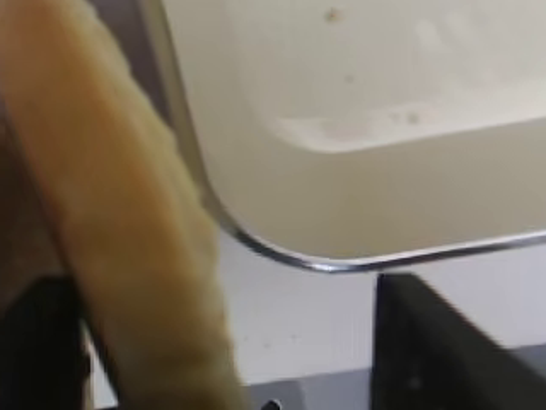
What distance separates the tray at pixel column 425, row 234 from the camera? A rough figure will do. 16 centimetres
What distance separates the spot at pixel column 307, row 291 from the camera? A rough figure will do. 20 centimetres
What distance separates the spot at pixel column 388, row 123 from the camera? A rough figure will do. 17 centimetres
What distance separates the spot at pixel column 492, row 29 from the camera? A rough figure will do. 16 centimetres
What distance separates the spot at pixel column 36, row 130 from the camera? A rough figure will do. 10 centimetres
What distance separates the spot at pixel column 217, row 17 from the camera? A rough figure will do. 15 centimetres
